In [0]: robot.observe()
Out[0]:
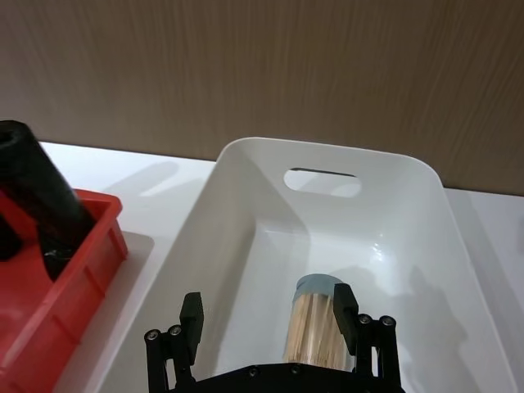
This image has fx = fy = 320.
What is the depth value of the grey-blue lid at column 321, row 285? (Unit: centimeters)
27.0

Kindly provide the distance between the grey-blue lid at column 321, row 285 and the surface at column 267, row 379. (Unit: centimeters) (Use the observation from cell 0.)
17.0

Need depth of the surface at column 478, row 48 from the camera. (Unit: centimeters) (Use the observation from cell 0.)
33.0

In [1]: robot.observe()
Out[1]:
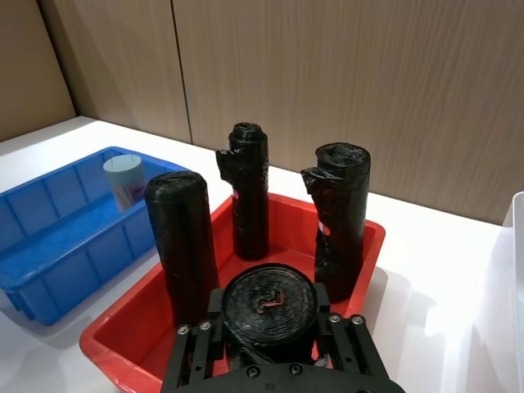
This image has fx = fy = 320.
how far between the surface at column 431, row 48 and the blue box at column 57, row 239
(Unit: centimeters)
53.6

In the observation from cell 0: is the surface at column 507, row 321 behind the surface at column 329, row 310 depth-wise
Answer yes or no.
yes

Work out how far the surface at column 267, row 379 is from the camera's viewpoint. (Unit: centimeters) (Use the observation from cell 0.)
10.8

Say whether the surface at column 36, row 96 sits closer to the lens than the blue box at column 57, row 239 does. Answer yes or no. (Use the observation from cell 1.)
no

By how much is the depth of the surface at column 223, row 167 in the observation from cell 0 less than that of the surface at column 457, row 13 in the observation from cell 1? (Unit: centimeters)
5.3

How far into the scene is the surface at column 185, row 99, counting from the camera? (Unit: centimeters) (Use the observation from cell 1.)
63.0

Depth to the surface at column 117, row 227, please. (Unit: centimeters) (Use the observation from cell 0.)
32.6

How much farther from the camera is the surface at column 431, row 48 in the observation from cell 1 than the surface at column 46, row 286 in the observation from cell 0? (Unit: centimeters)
6.5

